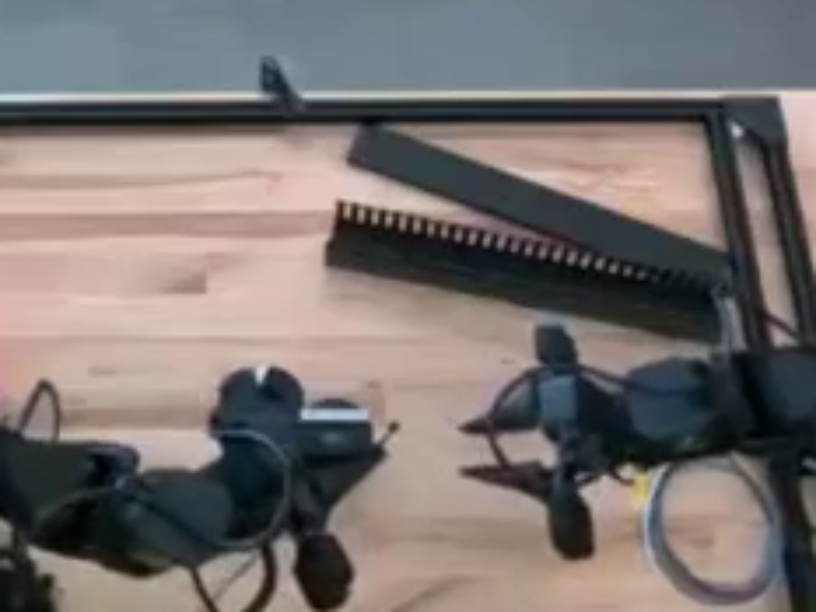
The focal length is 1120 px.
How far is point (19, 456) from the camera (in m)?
0.753
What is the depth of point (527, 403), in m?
0.916
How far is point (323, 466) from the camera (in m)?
0.851
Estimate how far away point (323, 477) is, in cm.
82.4
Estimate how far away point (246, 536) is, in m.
0.805
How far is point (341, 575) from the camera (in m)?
0.766
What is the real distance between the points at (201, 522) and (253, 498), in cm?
6.6
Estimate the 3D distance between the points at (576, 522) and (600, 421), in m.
0.080
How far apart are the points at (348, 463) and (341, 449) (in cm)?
1.3
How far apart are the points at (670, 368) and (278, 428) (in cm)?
28.4
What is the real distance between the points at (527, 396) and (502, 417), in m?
0.031
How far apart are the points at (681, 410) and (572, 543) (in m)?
0.140
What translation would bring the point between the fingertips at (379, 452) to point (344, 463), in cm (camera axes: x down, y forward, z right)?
0.7, -0.8, -2.7
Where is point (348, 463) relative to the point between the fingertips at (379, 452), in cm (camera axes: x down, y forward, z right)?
0.5, -2.0, -2.6
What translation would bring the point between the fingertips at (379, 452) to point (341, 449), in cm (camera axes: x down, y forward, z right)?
-0.5, -1.2, -3.0
